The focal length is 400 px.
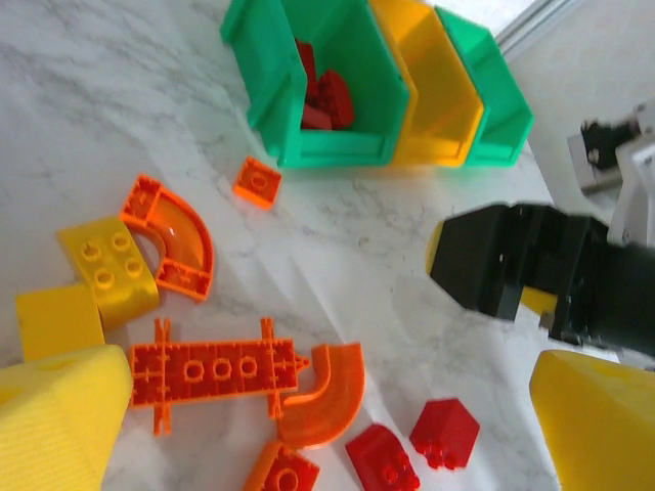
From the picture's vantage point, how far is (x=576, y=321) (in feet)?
0.628

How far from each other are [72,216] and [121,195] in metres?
0.031

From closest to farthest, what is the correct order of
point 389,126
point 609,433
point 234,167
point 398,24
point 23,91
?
point 609,433, point 23,91, point 234,167, point 389,126, point 398,24

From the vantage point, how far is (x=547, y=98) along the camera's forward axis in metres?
0.699

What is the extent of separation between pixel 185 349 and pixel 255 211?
0.122 m

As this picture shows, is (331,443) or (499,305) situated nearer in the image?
(499,305)

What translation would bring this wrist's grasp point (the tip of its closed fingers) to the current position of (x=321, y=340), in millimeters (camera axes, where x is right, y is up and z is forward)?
(-4, -42, 202)

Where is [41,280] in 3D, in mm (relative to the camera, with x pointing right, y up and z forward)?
(-154, -20, 214)

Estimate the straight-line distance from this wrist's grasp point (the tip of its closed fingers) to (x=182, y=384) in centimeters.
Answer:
15.0

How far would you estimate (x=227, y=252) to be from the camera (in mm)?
282

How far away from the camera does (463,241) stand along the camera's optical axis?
0.222 meters

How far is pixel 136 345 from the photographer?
20.7 centimetres

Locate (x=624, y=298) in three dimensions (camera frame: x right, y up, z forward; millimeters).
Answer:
(139, -25, 184)

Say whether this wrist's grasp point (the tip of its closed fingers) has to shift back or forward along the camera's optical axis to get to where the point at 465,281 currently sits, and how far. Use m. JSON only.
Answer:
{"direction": "forward", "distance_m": 0.120}

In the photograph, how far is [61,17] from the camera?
0.280 metres

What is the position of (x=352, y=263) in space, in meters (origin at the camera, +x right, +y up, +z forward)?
(0.023, -0.017, 0.343)

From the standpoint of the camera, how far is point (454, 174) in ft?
1.612

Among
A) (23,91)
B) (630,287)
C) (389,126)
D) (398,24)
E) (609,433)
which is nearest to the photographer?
(609,433)

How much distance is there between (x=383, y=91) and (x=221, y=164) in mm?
159

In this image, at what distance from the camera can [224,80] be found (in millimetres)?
342

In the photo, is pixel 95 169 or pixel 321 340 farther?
pixel 321 340

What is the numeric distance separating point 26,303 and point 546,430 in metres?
0.209

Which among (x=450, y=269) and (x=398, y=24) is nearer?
(x=450, y=269)

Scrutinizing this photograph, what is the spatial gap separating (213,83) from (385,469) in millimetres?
320

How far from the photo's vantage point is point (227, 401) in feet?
0.799

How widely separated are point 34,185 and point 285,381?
187mm

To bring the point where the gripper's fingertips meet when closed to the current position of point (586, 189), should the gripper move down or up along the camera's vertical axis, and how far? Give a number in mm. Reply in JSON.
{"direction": "up", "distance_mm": 60}
